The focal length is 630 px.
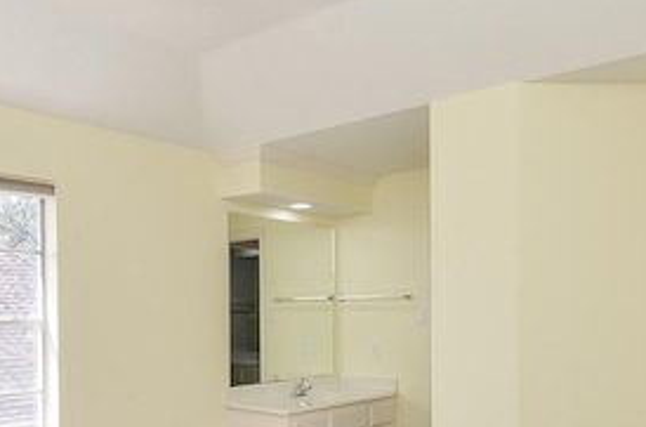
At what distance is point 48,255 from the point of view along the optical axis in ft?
10.9

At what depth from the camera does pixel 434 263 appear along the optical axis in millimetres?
3048

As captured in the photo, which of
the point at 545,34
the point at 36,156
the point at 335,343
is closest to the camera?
the point at 545,34

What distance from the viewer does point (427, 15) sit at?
9.23ft

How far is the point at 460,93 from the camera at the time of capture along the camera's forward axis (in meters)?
3.08

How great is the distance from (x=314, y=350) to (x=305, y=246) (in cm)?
79

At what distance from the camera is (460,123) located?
3080mm

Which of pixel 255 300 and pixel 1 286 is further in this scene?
pixel 255 300

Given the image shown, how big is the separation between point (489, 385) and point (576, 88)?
4.46ft

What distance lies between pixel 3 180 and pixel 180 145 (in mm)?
1108

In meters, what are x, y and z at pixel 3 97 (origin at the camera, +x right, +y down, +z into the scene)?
(-1.53, -0.52, 3.15)

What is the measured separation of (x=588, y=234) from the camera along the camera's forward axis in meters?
2.84

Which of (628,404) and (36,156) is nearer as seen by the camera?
(628,404)

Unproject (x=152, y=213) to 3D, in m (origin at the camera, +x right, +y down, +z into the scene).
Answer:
(-1.01, 0.03, 3.78)

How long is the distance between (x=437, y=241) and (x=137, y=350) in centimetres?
181

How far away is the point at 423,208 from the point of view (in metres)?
4.60

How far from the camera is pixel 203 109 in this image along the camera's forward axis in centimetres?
376

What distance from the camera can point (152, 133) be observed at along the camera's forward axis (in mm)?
3781

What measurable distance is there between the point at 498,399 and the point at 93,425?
2121 mm

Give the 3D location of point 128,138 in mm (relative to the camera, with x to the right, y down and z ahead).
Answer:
(-1106, -395, 3716)

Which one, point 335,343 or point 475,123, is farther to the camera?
point 335,343

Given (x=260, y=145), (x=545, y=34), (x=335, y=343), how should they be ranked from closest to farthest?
1. (x=545, y=34)
2. (x=260, y=145)
3. (x=335, y=343)

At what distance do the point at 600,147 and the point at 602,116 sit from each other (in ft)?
0.43
